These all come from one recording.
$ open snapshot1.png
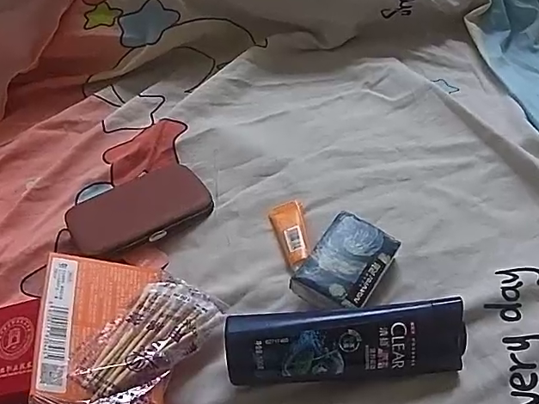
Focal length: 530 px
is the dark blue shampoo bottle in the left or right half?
right
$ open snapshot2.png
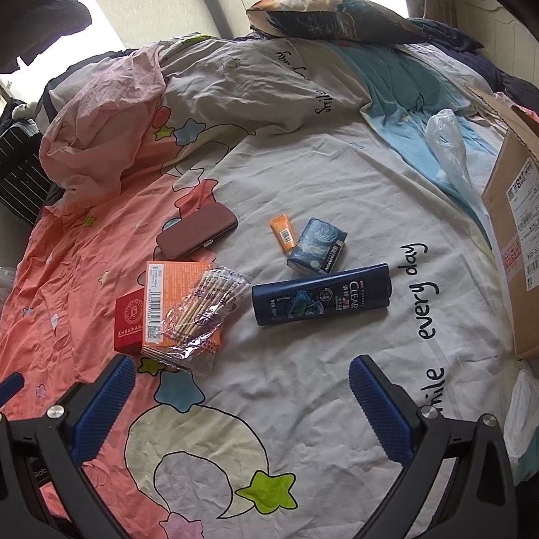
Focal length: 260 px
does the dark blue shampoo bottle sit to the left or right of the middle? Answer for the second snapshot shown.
right
